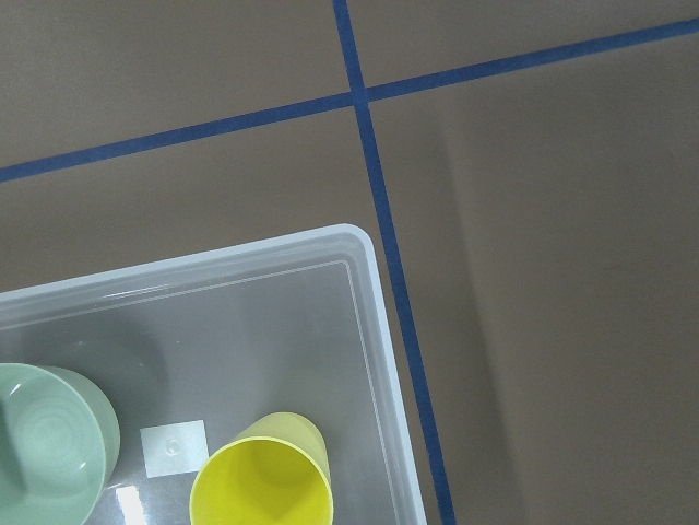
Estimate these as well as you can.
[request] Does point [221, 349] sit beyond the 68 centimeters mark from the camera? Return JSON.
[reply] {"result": false}
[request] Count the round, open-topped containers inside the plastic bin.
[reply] There are two round containers in the bin.
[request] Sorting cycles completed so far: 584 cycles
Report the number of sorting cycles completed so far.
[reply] 584 cycles
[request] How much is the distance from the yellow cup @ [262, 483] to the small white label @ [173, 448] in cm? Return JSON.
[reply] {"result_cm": 6.8}
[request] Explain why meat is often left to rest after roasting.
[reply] Resting lets the juices settle back through the meat so that fewer run out when it is carved.
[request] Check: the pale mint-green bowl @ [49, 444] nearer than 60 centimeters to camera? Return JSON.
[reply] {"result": true}
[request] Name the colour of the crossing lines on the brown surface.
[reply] Blue
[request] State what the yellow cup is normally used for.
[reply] It is normally used for holding drinks.
